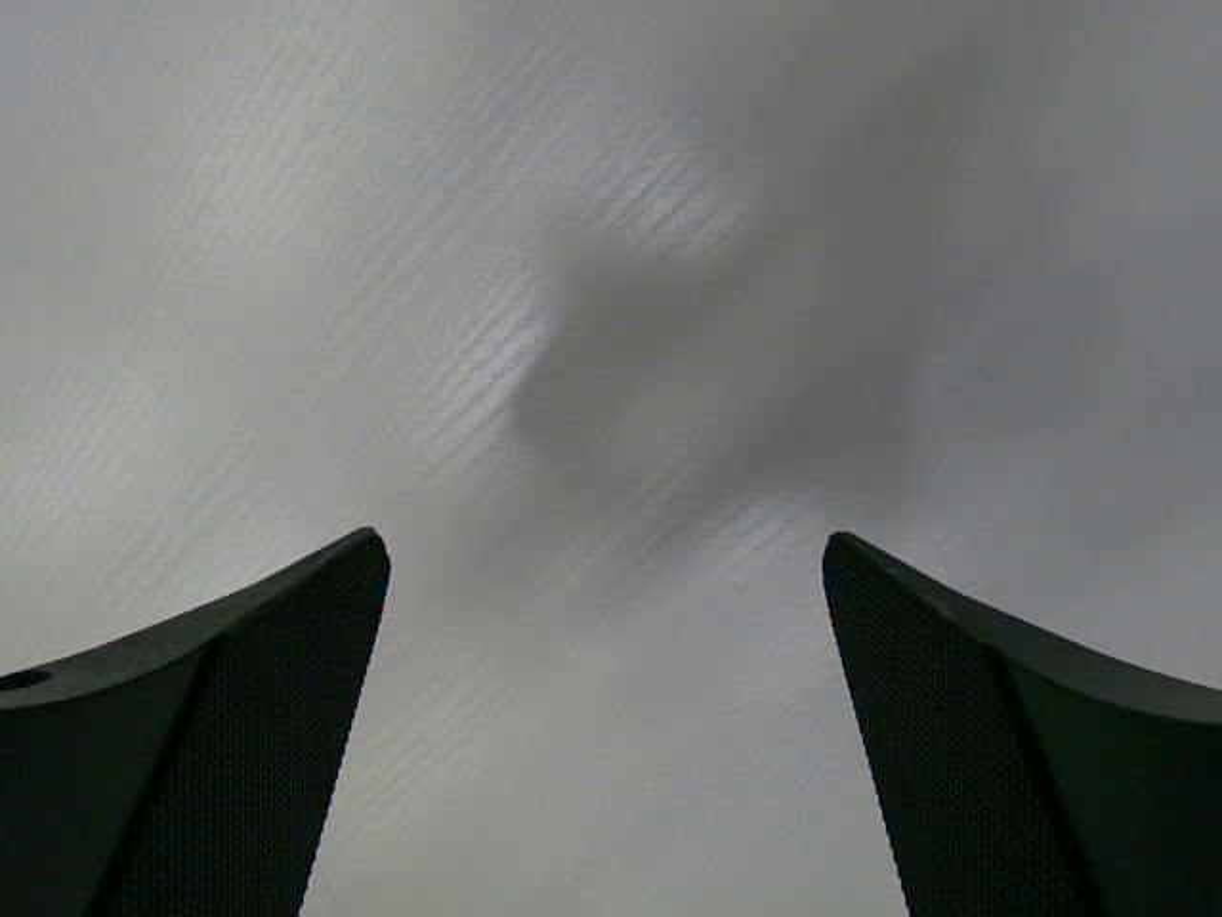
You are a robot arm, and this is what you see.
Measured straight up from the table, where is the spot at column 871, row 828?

approx. 0.000 m

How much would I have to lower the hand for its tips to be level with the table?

approx. 0.039 m

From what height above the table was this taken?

approx. 0.169 m

